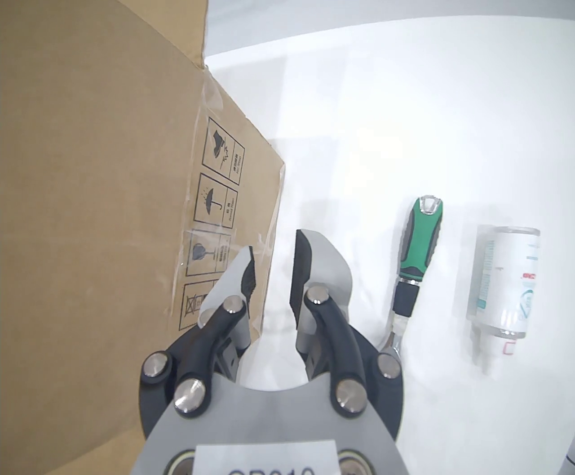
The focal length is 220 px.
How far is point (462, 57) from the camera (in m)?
0.217
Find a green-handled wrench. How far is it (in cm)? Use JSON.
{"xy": [422, 231], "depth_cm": 21.0}
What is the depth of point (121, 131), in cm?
9.8
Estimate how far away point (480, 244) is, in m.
0.211
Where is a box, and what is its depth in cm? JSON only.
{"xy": [136, 178], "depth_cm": 11.0}
